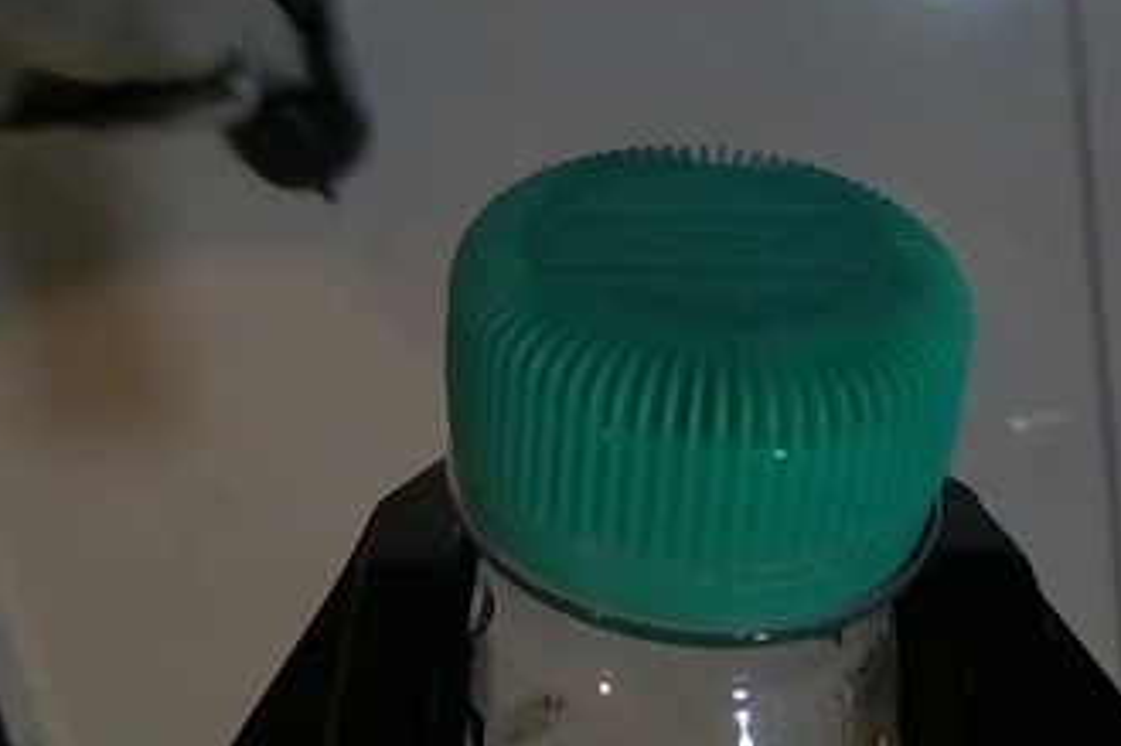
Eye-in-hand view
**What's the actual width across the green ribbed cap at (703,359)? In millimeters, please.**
27 millimeters

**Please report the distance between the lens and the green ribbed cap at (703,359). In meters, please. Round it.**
0.06 meters

